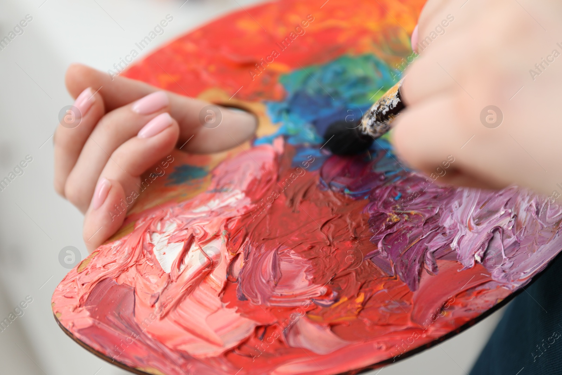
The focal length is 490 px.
Does the black brush bristles @ [346, 138] surpass 1 inch in width? Reply YES or NO.
NO.
How far from the camera would you say the paintbrush @ [366, 125] is? Report lengths in inches.
6.6 inches.
Find the depth of the black brush bristles @ [346, 138]. Report lengths in inches.
6.9 inches.
